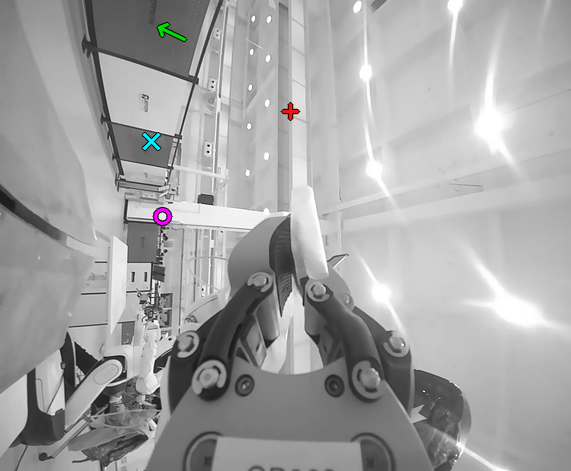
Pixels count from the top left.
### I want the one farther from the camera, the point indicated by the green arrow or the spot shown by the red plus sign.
Of the point indicated by the green arrow and the spot shown by the red plus sign, the camera is farther from the spot shown by the red plus sign.

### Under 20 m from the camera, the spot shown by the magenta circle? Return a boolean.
True

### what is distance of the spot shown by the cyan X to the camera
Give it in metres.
The z-distance from the camera to the spot shown by the cyan X is 3.68 m.

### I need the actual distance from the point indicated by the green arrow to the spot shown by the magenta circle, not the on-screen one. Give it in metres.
The point indicated by the green arrow and the spot shown by the magenta circle are 5.79 m apart.

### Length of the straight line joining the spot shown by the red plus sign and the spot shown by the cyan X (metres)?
Measured in 3D, the distance from the spot shown by the red plus sign to the spot shown by the cyan X is 6.80 m.

